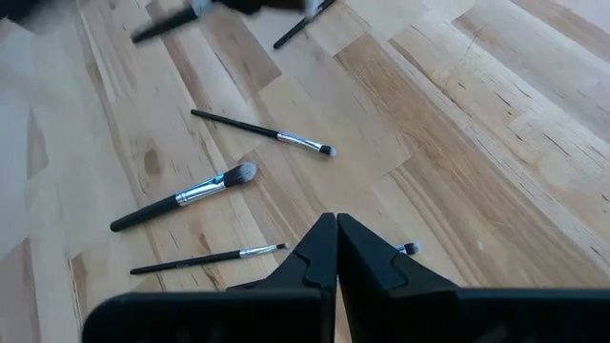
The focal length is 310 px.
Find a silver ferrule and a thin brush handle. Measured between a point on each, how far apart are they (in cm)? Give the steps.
Silver ferrule: pixel (213, 186), depth ≈ 25.9 cm
Thin brush handle: pixel (246, 127), depth ≈ 27.5 cm
Offset across the image ≈ 5.7 cm
Depth offset = 27.5 - 25.9 = 1.6 cm
Total distance = √(offset across the image² + depth offset²) = √(5.7² + 1.6²) = 5.9 cm
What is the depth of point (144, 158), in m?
0.30
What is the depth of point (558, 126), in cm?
20.2
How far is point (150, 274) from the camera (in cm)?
25.8
